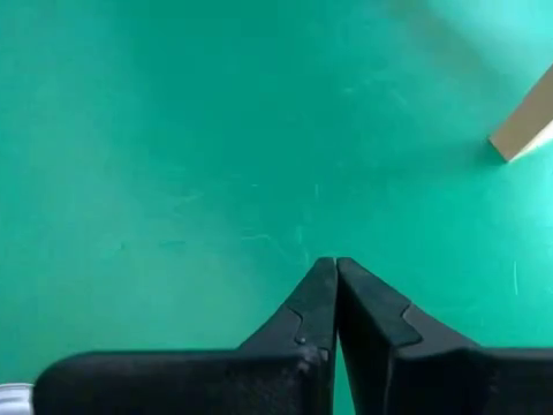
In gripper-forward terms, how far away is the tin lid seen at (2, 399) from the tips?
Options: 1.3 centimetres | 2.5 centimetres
2.5 centimetres
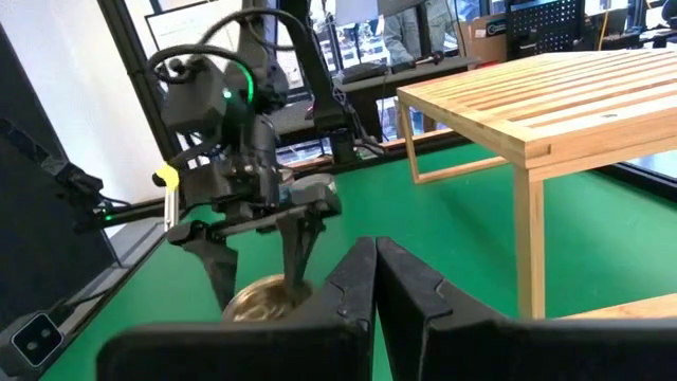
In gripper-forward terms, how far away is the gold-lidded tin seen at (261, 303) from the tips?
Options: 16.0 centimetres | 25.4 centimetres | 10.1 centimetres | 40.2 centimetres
16.0 centimetres
